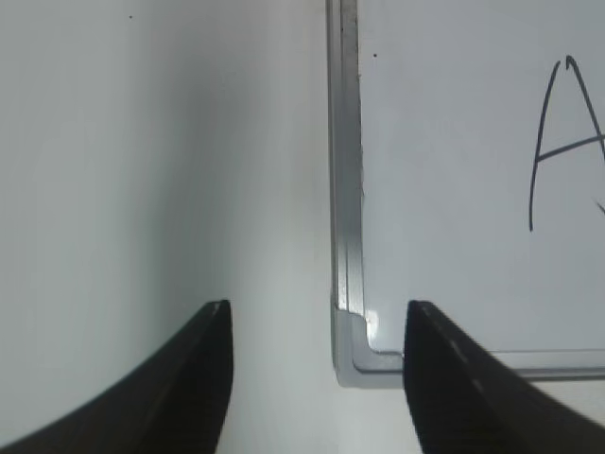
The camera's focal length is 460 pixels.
Prompt: From the camera, how far is point (545, 378)? (in cm) Tell me briefly.
Response: 29.2 cm from the camera.

Prompt: what is distance of point (391, 122) to the camera
(in cm) Tell me briefly.
Response: Close to 30.1 cm.

Prompt: If I'm looking through this camera, how far away is point (148, 58)? (in cm) Tell me briefly.
Response: Around 30.3 cm.

Prompt: How far is it from point (148, 58) over to point (548, 34)? (in cm) Answer in a sentence.
Response: That's roughly 26.1 cm.

Prompt: So how far away from us is point (548, 34) in this picture? (in cm) Tell me briefly.
Response: 30.6 cm, roughly.

